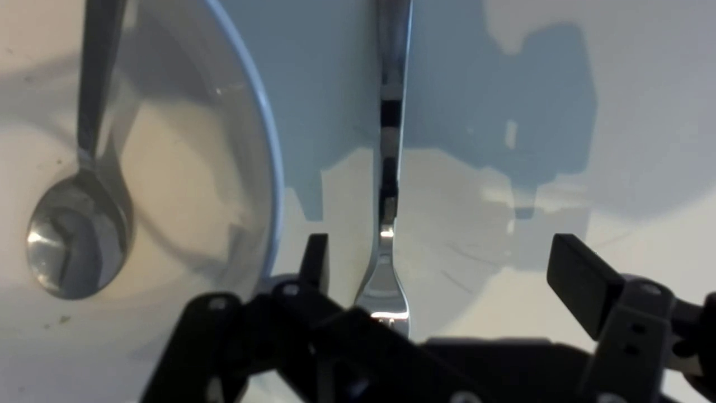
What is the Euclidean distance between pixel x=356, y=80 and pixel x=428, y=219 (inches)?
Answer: 2.6
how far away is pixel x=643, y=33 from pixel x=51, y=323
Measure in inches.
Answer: 10.2
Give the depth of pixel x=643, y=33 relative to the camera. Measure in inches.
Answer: 6.2
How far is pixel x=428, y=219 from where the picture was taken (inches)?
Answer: 7.1
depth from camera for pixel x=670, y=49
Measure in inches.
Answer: 6.3
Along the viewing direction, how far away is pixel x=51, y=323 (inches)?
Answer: 6.5
